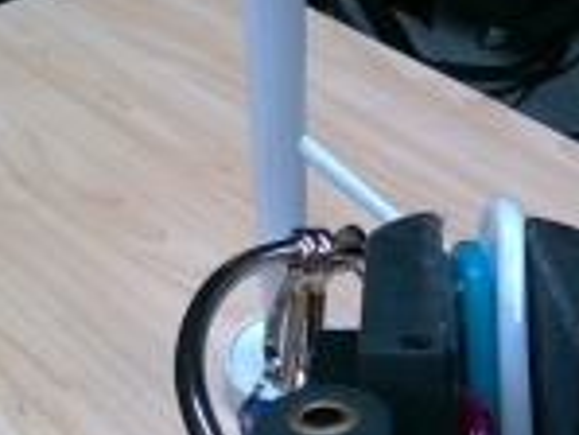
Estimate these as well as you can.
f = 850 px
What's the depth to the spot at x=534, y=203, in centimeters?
48.2 centimeters
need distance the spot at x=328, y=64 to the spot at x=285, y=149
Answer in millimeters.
310 millimeters
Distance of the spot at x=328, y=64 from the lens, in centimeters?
60.4 centimeters
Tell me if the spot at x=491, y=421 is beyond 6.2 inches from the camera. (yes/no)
no
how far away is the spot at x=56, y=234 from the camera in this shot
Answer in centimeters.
48.5 centimeters
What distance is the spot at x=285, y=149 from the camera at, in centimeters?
30.7 centimeters
